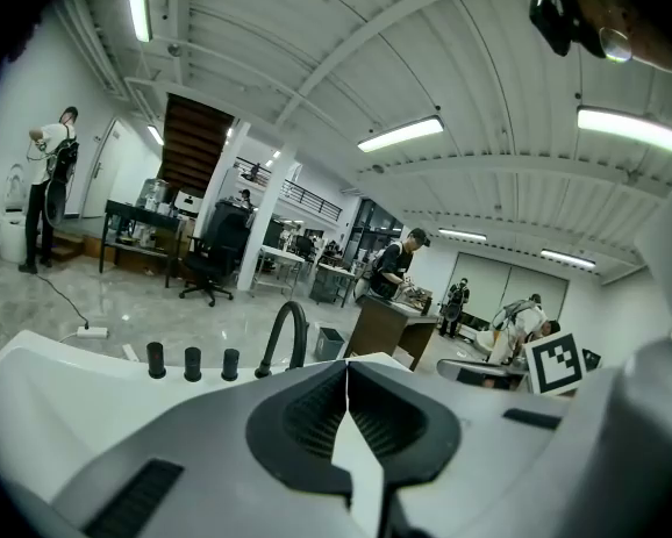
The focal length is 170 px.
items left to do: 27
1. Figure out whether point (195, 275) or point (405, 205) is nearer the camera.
point (195, 275)
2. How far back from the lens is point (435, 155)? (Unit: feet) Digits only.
7
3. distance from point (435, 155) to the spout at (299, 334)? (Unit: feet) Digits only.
10
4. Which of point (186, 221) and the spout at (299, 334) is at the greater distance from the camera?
point (186, 221)
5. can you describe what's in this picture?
a wide fisheye view from a gripper over a white sink with a black faucet, with several people standing around a bright workshop-like room with desks and a shiny floor.
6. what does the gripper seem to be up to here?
working at a white sink, exact task unclear
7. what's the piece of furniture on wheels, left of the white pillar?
a black office chair
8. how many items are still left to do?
there are 27 items left to do.
